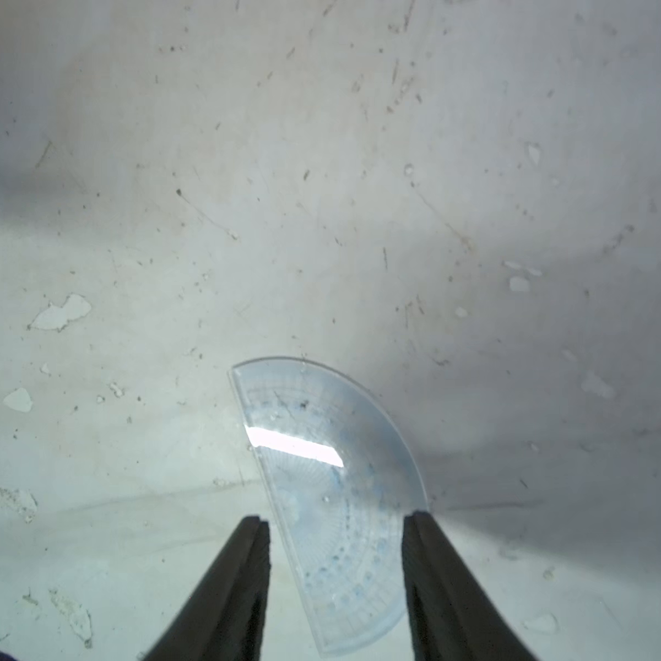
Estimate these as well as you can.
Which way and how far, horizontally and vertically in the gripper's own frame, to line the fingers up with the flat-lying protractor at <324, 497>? 4 millimeters left, then 26 millimeters down
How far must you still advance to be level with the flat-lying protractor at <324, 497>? 32 millimeters
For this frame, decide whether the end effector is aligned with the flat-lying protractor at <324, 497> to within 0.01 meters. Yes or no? no
